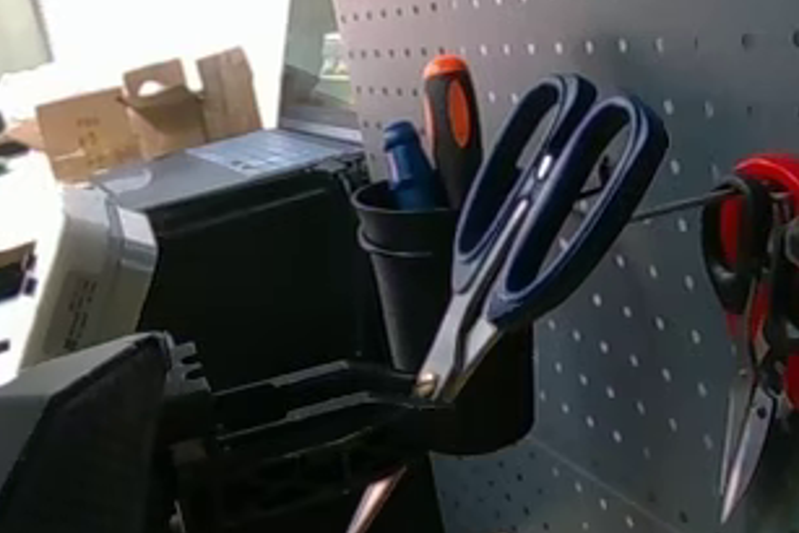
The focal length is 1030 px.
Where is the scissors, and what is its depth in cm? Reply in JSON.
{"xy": [514, 271], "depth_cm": 29.2}
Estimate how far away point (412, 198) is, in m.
0.445
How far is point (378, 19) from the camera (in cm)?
63.5
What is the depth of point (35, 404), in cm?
8.0
